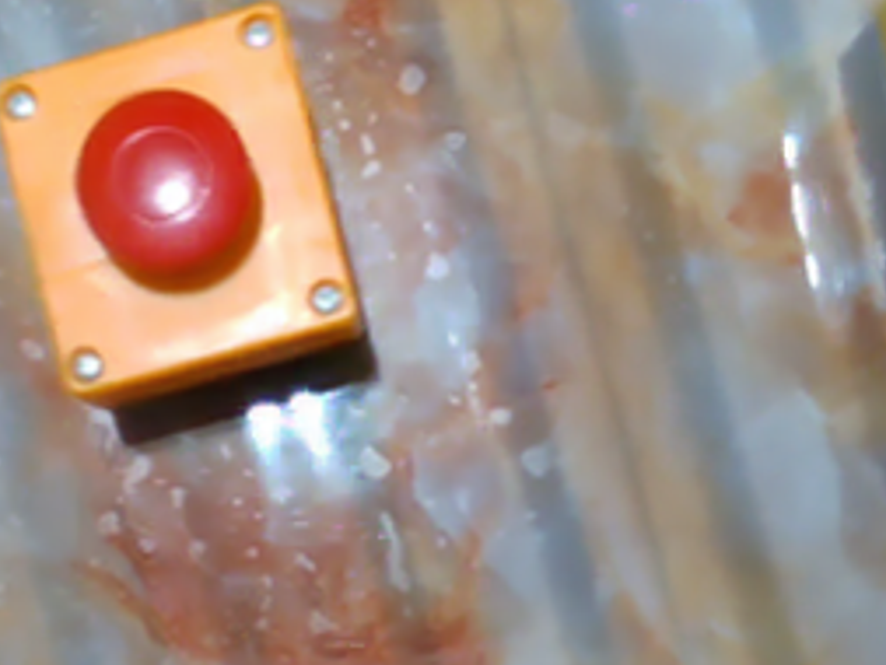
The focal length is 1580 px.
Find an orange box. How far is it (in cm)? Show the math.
Pixel: (148, 337)
Endpoints: (131, 43), (221, 377)
Apparent span = sqrt((221 - 131)**2 + (377 - 43)**2) = 346 px
Actual span ~ 8.1 cm
Distance from the camera = focal length * actual span / apparent span = 1580 * 8.1 / 346 = 37.0 cm
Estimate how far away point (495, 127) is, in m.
0.430
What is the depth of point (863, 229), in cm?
42.2
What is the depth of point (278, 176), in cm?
37.0
